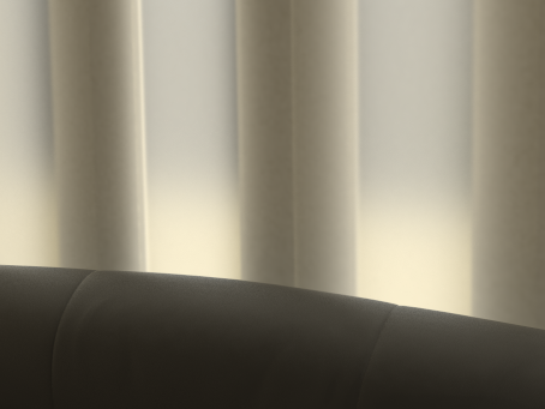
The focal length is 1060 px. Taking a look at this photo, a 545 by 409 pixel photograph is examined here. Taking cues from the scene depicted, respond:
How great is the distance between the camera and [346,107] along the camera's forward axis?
7.95 feet

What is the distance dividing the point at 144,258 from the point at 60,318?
0.36 meters

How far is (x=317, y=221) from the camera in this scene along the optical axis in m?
2.50

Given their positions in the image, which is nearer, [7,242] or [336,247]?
[336,247]

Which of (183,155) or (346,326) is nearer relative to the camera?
(346,326)

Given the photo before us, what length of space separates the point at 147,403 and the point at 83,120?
79cm

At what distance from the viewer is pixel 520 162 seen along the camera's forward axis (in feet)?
7.54

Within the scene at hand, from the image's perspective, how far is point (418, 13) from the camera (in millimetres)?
2317

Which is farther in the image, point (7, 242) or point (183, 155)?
point (7, 242)

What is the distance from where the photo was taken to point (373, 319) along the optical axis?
2204 mm

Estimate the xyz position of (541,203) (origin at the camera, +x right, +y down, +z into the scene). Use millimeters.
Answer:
(561, -6, 2299)

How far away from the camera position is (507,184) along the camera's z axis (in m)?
2.32

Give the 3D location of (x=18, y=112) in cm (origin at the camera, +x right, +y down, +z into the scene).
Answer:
(-67, -24, 277)

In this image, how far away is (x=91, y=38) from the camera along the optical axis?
2.64m

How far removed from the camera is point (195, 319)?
229cm

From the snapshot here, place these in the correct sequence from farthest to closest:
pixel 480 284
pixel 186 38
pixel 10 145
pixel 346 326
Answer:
pixel 10 145 → pixel 186 38 → pixel 480 284 → pixel 346 326

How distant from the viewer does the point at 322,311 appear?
7.36 feet

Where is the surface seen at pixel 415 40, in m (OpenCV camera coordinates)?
(0.31, -0.36, 2.33)

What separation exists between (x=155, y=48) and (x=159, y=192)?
1.18 feet

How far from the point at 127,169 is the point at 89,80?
0.25 m

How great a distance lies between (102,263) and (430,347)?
38.8 inches

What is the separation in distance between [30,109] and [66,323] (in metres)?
0.66

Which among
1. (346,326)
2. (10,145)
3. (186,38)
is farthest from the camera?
(10,145)
